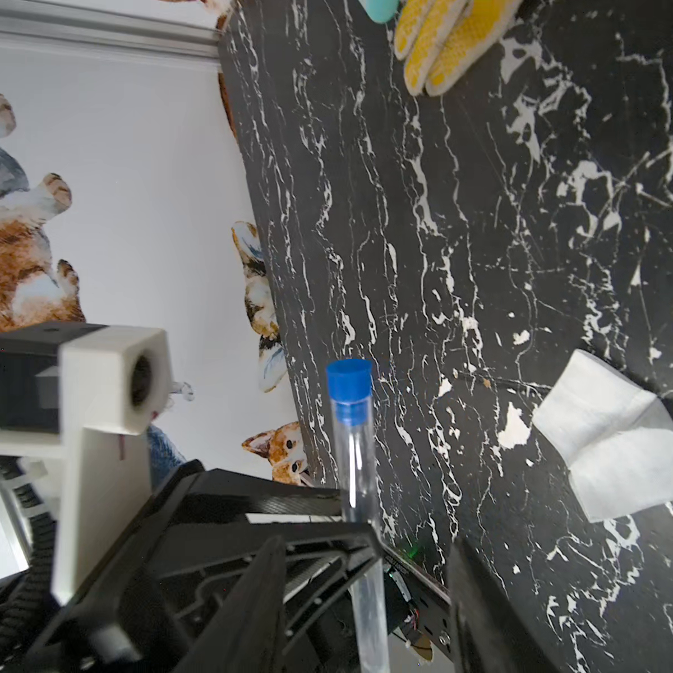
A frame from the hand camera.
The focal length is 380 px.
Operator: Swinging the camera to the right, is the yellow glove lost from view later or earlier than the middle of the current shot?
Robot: later
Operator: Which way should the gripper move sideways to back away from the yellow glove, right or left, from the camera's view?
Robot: left
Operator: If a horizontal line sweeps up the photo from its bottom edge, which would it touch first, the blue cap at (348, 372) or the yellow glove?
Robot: the blue cap
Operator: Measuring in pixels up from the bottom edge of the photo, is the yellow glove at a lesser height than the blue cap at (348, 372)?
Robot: no
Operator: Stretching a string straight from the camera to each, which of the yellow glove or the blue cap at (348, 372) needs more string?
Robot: the yellow glove
